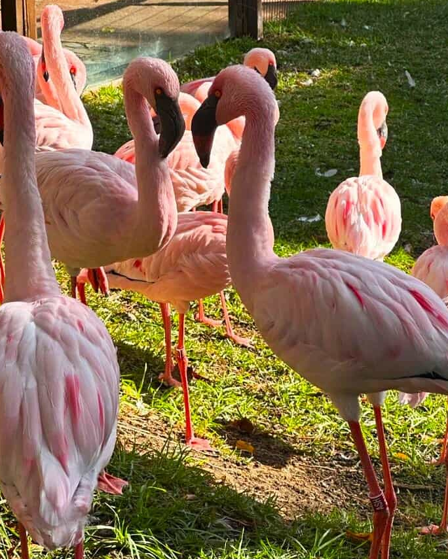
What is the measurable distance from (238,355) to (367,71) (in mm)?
5278

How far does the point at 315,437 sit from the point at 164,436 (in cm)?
74

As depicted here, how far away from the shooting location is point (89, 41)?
9164 mm

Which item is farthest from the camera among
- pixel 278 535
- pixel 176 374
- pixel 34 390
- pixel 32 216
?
pixel 176 374

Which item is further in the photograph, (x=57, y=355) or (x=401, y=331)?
(x=401, y=331)

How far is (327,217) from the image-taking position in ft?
16.3

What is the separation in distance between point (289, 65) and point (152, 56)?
136cm

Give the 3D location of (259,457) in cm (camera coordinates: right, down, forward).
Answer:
(16, 78, 419)

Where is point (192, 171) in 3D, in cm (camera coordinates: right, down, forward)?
(-17, -58, 525)

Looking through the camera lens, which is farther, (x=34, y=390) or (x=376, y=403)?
(x=376, y=403)

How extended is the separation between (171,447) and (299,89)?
556cm

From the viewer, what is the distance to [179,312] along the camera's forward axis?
4.60m

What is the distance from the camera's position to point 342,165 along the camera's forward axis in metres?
7.30

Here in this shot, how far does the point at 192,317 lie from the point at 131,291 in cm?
50

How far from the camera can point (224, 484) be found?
3.75 m

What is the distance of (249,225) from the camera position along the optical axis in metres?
3.28

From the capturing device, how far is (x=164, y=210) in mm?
3960

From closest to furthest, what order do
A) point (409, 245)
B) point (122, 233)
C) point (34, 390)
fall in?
point (34, 390)
point (122, 233)
point (409, 245)

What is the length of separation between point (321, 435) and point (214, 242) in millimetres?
1012

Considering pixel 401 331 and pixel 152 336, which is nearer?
pixel 401 331

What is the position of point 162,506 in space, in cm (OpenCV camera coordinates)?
(-22, 81, 343)

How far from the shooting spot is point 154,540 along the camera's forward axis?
3232mm

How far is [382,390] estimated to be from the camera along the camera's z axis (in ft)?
10.4
